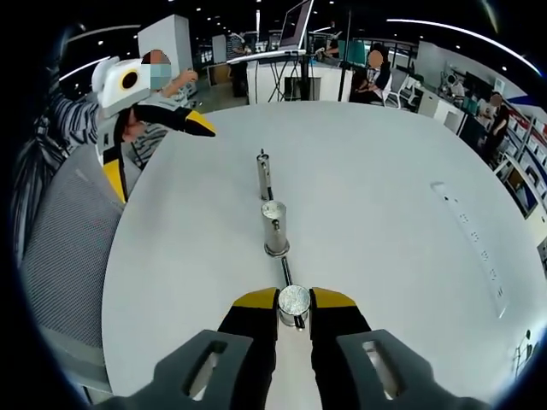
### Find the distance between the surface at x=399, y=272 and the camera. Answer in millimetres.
Approximately 165 mm.

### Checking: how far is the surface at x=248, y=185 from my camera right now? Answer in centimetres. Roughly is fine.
About 25 cm from the camera.

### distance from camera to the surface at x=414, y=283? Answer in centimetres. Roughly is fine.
Roughly 15 cm from the viewpoint.

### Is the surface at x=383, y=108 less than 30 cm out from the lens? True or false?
false

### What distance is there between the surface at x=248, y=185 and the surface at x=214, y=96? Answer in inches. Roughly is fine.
Straight line: 162 in.

